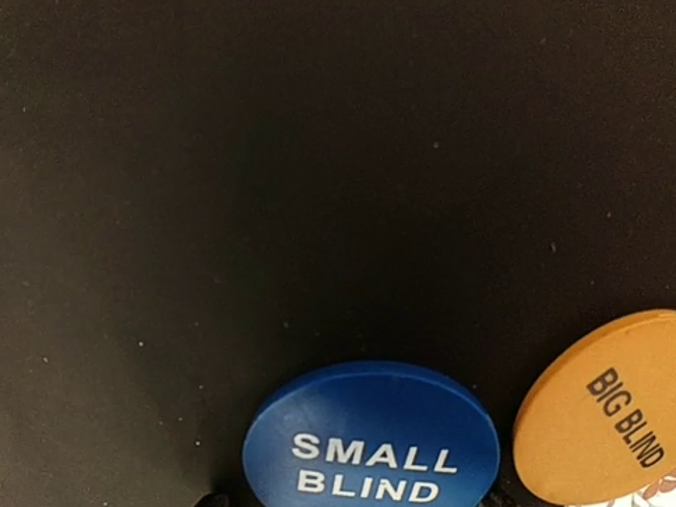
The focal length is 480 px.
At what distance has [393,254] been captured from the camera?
2.68 inches

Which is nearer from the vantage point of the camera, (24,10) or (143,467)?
(24,10)

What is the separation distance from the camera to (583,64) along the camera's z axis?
0.184ft

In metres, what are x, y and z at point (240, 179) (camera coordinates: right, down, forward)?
(-0.013, -0.010, 0.065)

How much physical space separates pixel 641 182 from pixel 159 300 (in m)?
0.077

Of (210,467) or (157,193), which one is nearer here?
(157,193)

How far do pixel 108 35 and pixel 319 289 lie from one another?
49mm

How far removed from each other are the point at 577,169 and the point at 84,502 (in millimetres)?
127

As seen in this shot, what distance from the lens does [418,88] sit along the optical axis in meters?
0.059

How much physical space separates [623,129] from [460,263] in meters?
0.032

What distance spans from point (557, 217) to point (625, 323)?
0.023 meters

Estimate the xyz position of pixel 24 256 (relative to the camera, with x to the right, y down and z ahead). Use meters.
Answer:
(-0.055, 0.000, 0.071)

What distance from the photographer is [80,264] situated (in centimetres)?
7.1

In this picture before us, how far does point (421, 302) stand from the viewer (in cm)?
7.1

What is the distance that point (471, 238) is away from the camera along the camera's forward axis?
66 millimetres

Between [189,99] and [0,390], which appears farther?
[0,390]

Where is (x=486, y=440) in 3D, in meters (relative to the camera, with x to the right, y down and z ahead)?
(0.026, 0.033, 0.076)

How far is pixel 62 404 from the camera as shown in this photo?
0.083 metres

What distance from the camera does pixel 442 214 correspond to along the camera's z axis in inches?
2.57

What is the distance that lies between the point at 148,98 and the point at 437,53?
1.56 inches

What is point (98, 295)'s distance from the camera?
7.3 centimetres
